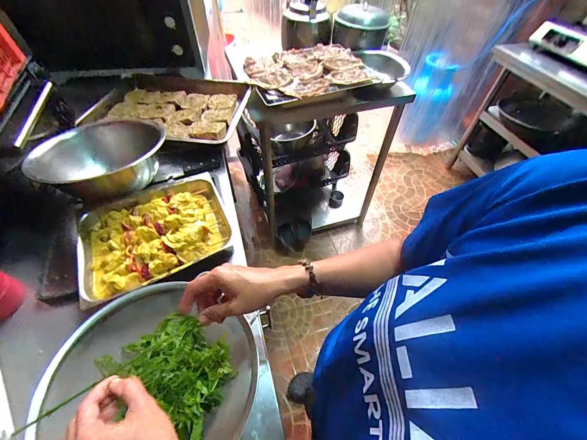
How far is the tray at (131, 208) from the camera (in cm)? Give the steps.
Opposite edges: (76, 265), (223, 207)
Physical size ≈ 31.8 cm
Apparent size = √((223 − 76)² + (265 − 207)²) = 158 px
Focal length ≈ 270 px
Distance = focal length × physical size ÷ apparent size = 270 × 31.8 ÷ 158 = 54.3 cm
